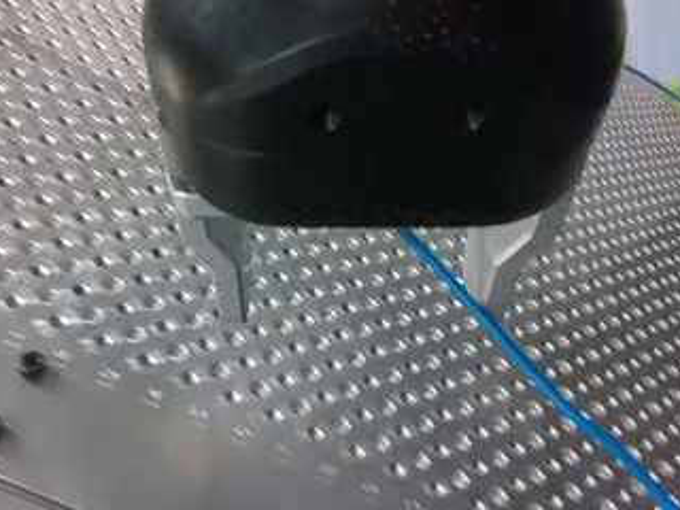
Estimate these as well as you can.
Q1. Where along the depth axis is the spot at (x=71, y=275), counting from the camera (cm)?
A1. roughly 28.9 cm

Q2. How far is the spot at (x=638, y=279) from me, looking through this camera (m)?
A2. roughly 0.476 m

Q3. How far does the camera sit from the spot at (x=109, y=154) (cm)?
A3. roughly 35.1 cm

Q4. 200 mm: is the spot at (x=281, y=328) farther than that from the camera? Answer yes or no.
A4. yes

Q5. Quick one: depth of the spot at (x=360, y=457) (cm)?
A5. roughly 28.4 cm

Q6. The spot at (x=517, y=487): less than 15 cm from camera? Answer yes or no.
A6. no

